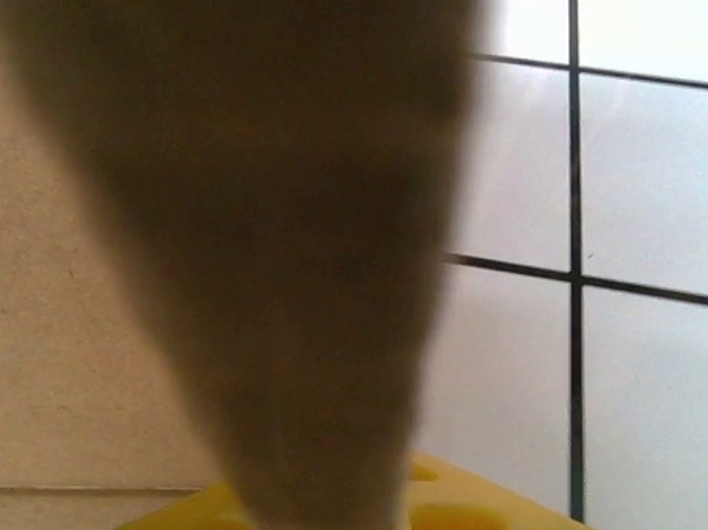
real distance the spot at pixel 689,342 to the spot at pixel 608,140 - 8.1 cm
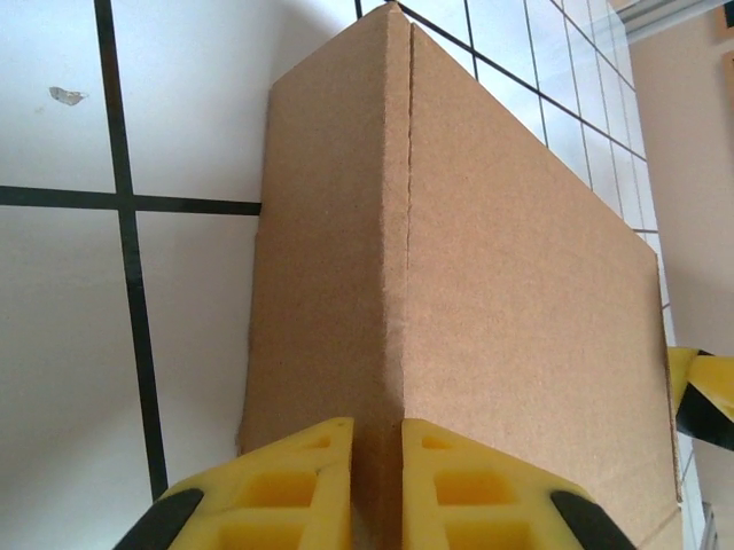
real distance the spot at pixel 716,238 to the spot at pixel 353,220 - 72.7 cm
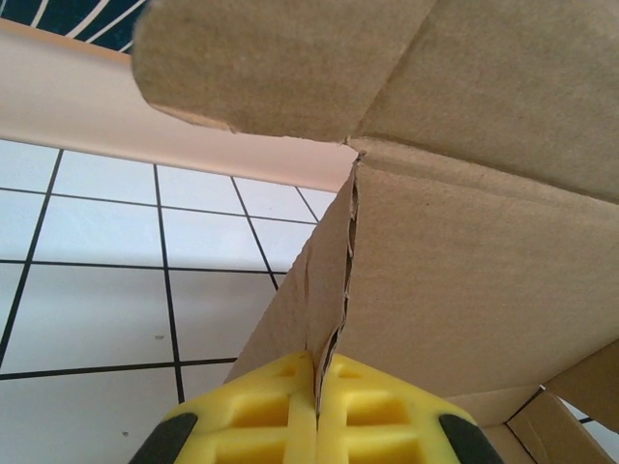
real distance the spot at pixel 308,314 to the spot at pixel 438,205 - 5.0 cm
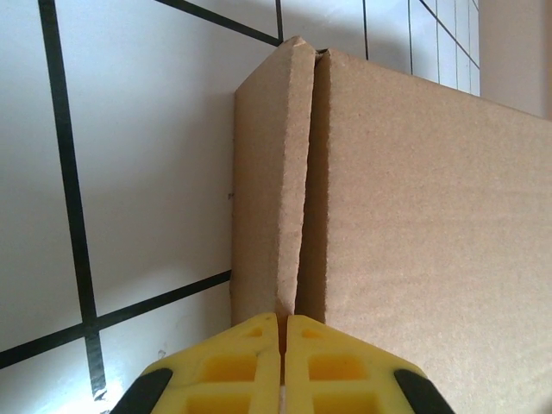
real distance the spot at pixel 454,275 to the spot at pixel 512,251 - 4.4 cm
